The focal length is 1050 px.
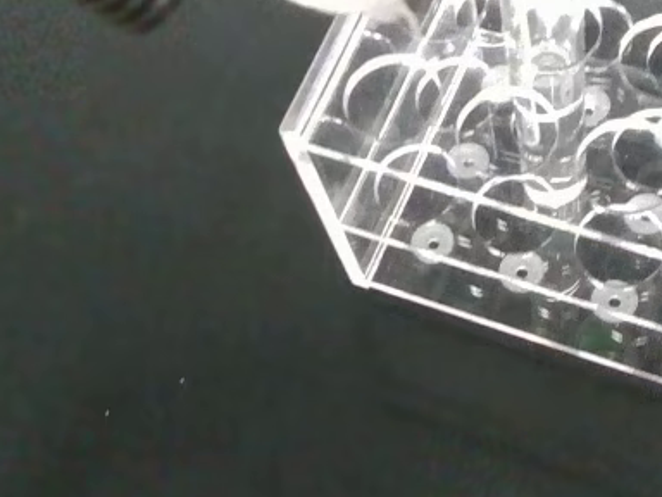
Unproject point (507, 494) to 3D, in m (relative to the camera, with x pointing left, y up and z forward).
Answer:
(-0.041, -0.057, 0.239)

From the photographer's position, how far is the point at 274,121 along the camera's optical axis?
29.4 centimetres

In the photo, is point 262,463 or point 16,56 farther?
point 16,56

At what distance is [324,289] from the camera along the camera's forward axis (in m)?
0.270

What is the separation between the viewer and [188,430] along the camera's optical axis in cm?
26.2

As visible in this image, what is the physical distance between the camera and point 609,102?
274mm

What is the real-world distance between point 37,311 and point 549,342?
0.133 metres

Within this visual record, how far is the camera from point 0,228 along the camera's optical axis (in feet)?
0.972

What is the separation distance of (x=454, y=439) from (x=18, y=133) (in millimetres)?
153

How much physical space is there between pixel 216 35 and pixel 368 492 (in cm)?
14.1

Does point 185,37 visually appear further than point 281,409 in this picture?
Yes

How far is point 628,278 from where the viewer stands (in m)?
0.253

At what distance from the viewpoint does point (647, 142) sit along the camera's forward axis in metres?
0.267

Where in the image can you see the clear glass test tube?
(537,71)

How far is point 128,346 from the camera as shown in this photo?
274 millimetres

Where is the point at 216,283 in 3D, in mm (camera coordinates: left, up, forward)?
(30, -9, 277)

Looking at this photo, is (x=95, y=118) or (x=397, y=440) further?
(x=95, y=118)
